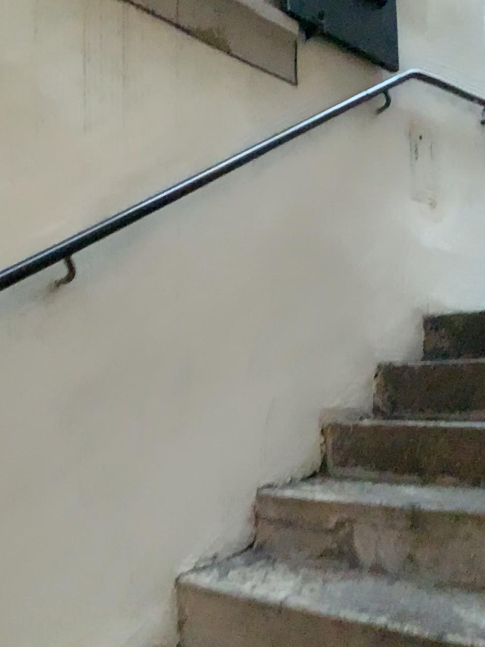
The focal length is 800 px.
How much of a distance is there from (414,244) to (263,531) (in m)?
1.30

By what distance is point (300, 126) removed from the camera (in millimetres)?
2448

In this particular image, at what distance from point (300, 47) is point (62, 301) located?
4.14 ft

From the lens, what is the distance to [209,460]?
2020mm

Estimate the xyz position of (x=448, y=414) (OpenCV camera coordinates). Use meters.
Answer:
(0.57, 0.25, 2.25)

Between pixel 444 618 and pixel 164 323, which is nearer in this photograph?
pixel 444 618

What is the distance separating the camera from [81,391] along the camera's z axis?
1.74 m

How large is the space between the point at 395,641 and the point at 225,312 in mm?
929

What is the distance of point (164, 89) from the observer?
2.04 metres

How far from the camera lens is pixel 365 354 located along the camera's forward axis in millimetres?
2580

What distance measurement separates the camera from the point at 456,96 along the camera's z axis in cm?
329

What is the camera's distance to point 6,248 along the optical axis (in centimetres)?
162

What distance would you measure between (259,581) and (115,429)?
45 cm

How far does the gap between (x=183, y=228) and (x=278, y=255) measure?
1.21ft

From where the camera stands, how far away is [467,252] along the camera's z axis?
3.11m

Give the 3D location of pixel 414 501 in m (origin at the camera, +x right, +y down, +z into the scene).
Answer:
(0.39, 0.41, 1.86)

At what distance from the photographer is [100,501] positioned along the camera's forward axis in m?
1.74

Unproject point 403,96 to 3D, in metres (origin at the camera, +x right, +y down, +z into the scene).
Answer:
(0.59, -0.83, 2.94)

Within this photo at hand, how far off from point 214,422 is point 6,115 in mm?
898
